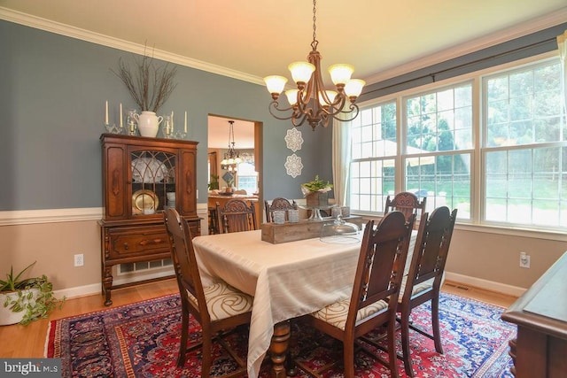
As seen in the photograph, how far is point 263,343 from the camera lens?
1352mm

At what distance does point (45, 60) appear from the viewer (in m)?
2.74

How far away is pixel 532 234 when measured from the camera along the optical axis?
9.14 feet

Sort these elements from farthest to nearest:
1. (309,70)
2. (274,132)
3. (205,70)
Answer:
1. (274,132)
2. (205,70)
3. (309,70)

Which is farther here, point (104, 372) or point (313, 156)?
point (313, 156)

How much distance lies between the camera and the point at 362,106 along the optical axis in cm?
443

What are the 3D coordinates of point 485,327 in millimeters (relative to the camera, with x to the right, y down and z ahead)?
(1562, 1078, 2207)

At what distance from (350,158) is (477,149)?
1759 millimetres

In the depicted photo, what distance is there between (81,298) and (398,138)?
4.19 metres

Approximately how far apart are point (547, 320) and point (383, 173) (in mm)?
3746

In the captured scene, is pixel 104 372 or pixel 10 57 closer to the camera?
pixel 104 372

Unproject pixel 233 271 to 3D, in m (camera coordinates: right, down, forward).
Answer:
(-0.28, 0.47, 1.61)

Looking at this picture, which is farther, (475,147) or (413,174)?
(413,174)

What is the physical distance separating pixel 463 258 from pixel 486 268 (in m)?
0.24

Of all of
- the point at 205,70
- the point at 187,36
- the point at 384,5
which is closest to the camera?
the point at 384,5

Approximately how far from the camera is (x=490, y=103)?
3.14m

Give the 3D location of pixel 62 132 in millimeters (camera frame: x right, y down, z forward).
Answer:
(-2188, -561, 2820)

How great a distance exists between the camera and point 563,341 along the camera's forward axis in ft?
1.93

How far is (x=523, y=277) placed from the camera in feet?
9.35

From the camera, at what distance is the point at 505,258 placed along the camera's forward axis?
9.74ft

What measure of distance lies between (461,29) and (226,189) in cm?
642

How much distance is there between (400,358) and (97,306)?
2.61 meters

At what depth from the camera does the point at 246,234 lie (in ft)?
7.40
